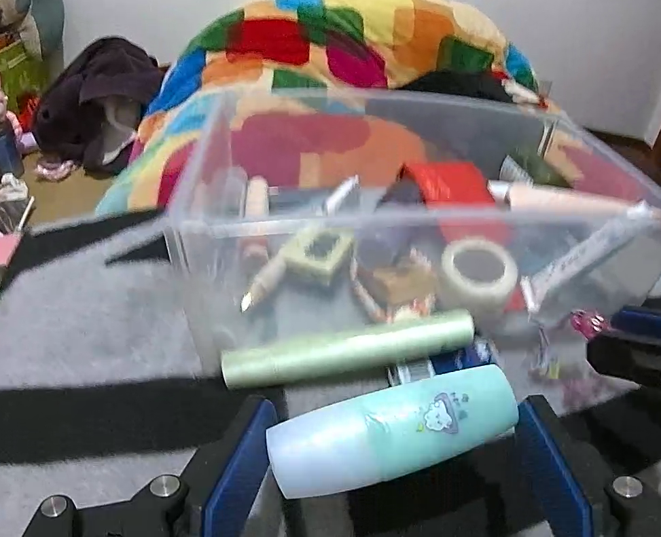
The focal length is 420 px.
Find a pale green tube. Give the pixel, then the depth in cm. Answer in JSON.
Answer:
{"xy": [349, 347], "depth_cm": 16.5}

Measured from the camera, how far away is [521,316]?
0.187 metres

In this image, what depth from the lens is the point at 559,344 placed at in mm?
188

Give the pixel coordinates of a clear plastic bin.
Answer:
(208,237)

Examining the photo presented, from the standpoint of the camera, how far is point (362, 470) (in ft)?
0.318

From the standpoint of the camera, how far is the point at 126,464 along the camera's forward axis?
13.5 centimetres

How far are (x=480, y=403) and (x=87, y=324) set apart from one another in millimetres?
183

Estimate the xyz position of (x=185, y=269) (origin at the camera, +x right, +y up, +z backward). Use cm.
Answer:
(-5.0, 0.0, -13.7)

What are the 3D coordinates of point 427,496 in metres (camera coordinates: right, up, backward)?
(0.032, -0.081, -0.130)

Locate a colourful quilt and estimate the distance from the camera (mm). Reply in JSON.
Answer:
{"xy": [356, 34], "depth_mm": 759}

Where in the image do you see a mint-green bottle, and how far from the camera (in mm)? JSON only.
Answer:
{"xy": [390, 440], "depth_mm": 98}

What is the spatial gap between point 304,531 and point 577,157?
0.960 ft

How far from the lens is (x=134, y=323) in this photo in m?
0.187

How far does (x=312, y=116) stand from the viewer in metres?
0.263

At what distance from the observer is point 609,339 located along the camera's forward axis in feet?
0.434

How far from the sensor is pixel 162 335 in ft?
0.611

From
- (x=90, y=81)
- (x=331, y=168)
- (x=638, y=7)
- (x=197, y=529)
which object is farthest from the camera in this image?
(x=638, y=7)

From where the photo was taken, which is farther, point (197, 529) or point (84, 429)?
point (84, 429)

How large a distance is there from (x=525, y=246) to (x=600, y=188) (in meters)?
0.142

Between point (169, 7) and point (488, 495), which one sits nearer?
point (488, 495)

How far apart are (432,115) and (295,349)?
0.195 metres
